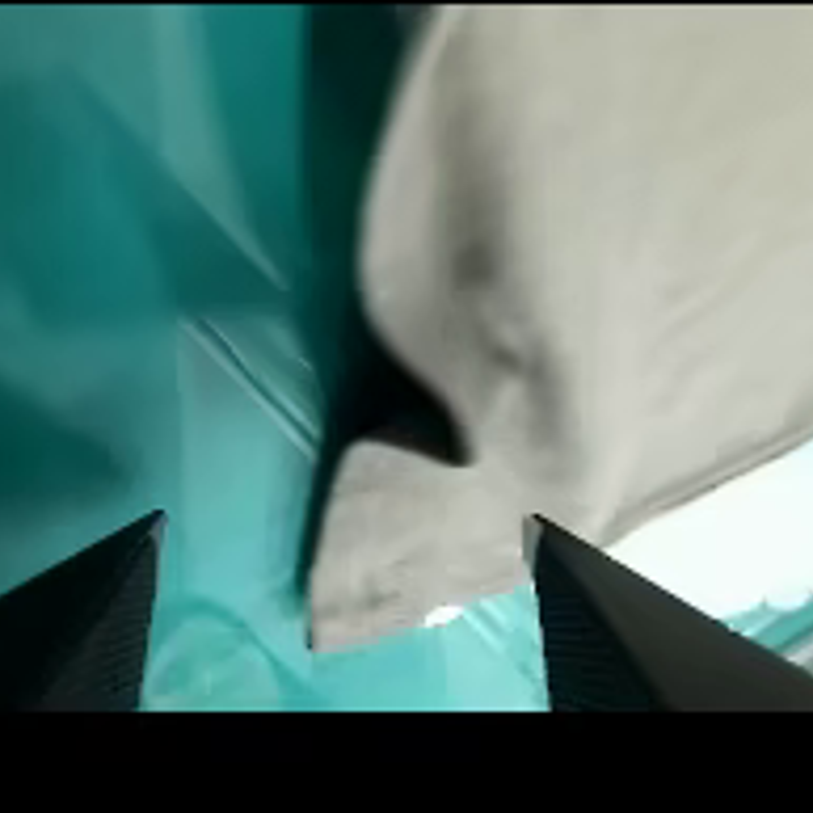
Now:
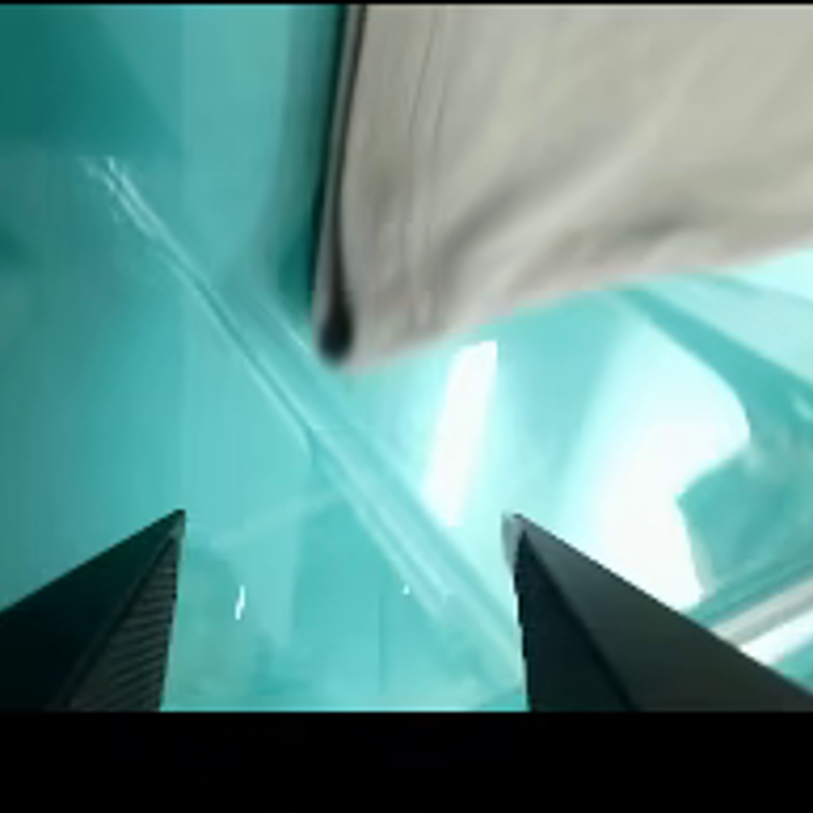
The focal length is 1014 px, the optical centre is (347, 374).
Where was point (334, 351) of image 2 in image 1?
moved
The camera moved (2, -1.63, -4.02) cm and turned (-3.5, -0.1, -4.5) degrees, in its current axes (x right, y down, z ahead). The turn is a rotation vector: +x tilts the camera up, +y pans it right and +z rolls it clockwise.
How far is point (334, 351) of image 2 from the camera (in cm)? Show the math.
Same point in image 1: it moved, so can't triangulate
Depth ~ 24.0 cm
